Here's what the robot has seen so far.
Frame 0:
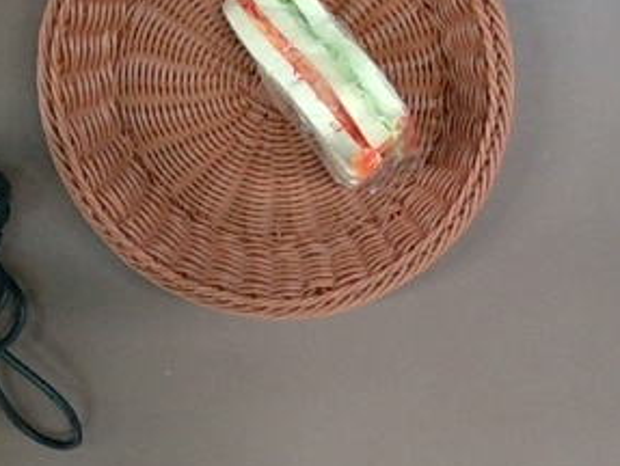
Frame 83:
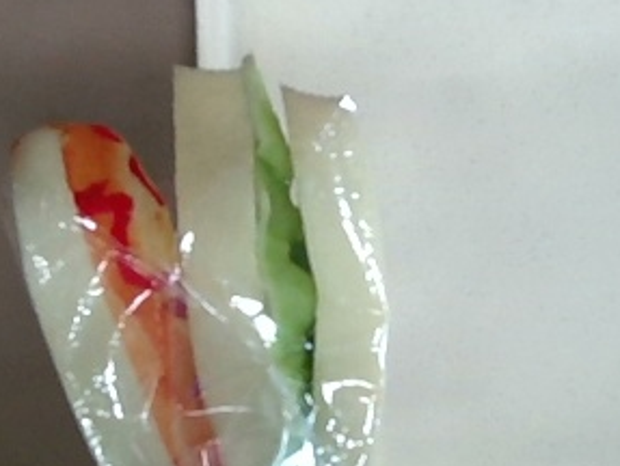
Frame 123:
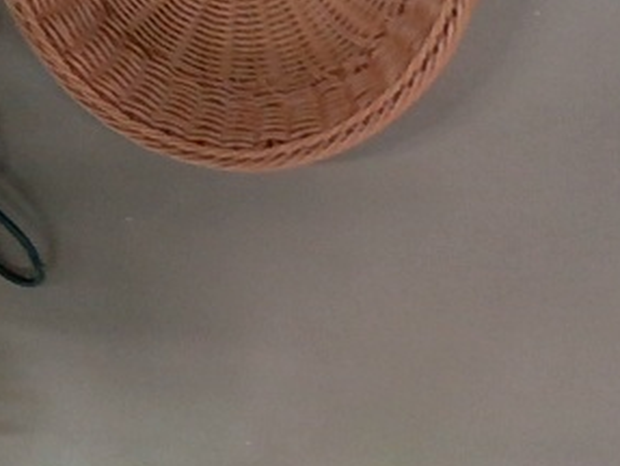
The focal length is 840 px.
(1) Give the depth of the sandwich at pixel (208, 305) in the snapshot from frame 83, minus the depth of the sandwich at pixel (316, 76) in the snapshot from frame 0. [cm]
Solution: -34.8 centimeters
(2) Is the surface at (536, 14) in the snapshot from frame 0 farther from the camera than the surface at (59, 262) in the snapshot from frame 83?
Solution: Yes
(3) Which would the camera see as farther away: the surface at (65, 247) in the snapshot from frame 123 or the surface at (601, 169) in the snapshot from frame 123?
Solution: The surface at (65, 247) in the snapshot from frame 123
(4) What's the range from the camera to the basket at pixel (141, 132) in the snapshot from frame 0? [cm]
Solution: Around 57.0 centimeters
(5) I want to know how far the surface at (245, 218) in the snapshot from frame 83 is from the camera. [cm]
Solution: Around 12.9 centimeters
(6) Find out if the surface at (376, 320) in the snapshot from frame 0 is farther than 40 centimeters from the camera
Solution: Yes
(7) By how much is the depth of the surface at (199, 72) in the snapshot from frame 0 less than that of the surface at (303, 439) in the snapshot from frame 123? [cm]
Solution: 12.8 centimeters
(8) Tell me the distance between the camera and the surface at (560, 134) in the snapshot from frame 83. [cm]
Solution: Around 25.4 centimeters
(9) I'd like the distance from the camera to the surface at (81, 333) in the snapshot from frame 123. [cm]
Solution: Around 67.6 centimeters
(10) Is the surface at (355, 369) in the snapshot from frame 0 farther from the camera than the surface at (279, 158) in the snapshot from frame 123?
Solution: Yes
